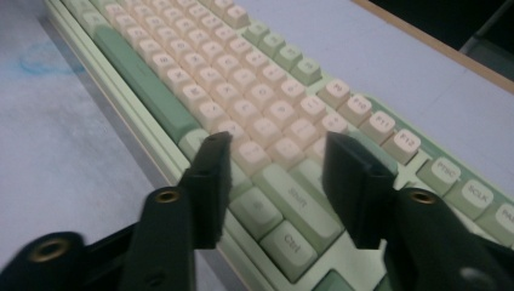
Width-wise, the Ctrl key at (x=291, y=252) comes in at 2.1 centimeters.
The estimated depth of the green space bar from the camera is 15.3 centimeters.
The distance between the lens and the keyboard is 17.9 centimeters.
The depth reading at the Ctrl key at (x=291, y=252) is 11.7 centimeters.
